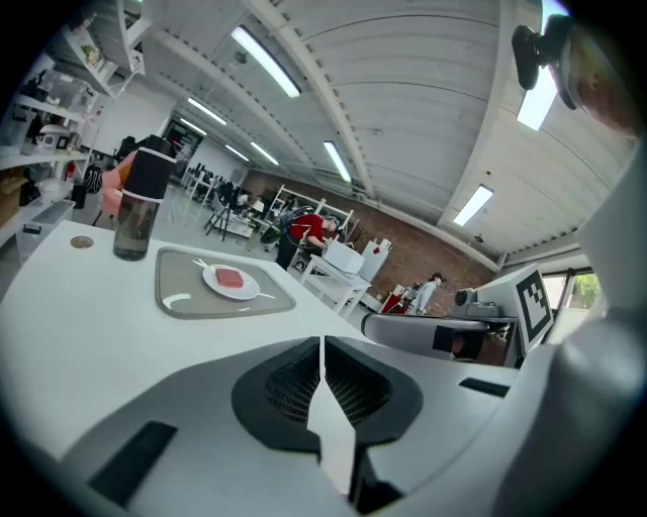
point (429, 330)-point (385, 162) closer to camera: Point (429, 330).
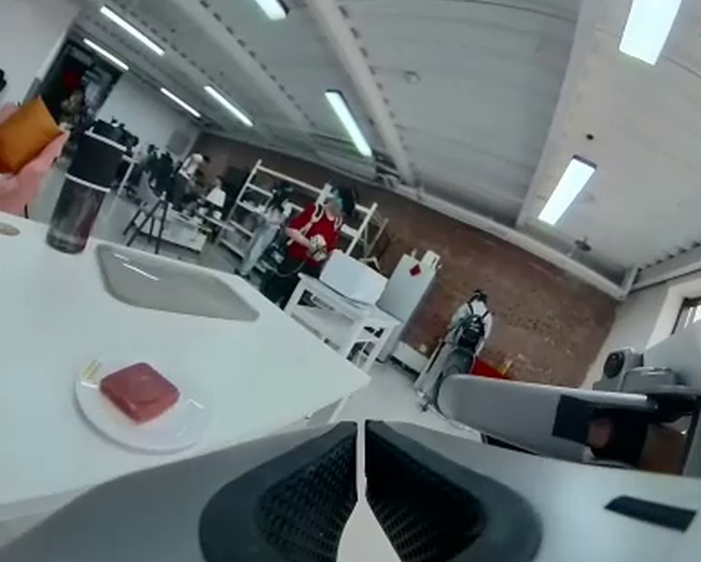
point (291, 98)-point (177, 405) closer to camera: Point (177, 405).
